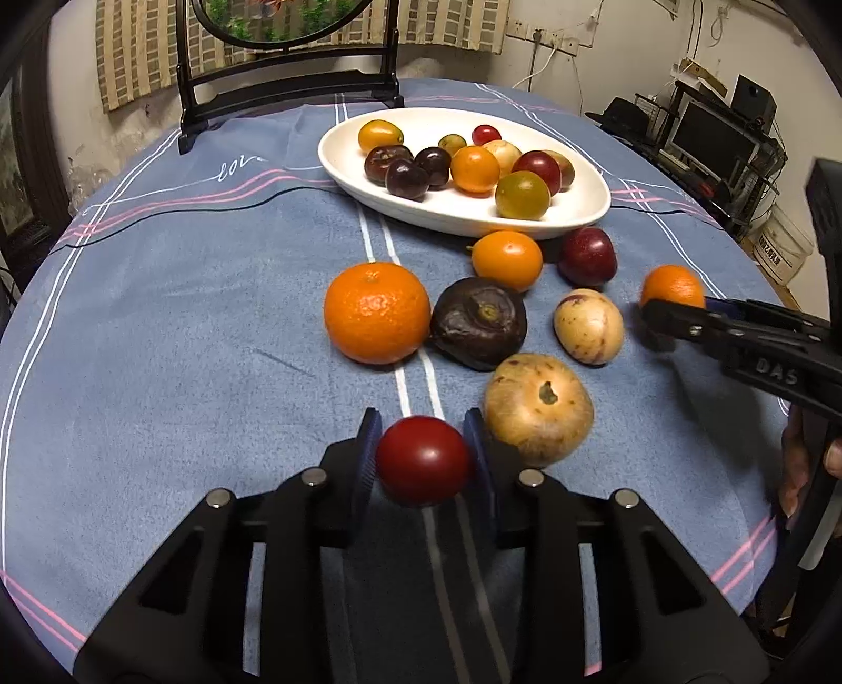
Reading the photo row by row from the bottom, which of the small red tomato at pixel column 422, row 461 or the red plum would you reach first?
the small red tomato
A rope from the camera is just long enough to reach the red plum. Would it reach the small red tomato at pixel column 422, row 461 too?
yes
Suppose the small red tomato at pixel column 422, row 461 was accidentally set down in the red plum's spot. To return it, should it go right or left in this view?
left
If a person described the red plum as being to the left of the small red tomato at pixel column 422, row 461 here, did they make an error?
yes
First claim: the kumquat is not nearer the camera than the small red tomato at pixel column 422, row 461. Second claim: the small red tomato at pixel column 422, row 461 is not nearer the camera than the kumquat. Which is mistaken, the second claim or the first claim?
the second claim
